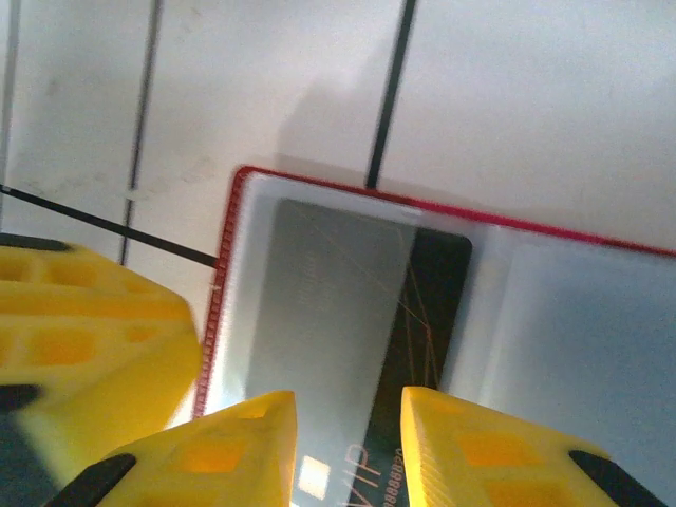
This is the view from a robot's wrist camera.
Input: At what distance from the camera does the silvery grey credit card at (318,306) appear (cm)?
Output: 12.3 centimeters from the camera.
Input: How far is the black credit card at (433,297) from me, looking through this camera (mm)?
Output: 105 millimeters.
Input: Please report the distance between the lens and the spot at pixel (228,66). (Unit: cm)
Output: It's 13.8 centimeters away.
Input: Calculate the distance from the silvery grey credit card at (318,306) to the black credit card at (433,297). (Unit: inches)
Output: Around 1.4 inches, point to point.
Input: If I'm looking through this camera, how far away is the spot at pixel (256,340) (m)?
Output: The spot at pixel (256,340) sits about 0.135 meters away.
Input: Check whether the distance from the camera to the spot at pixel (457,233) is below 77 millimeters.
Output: No.
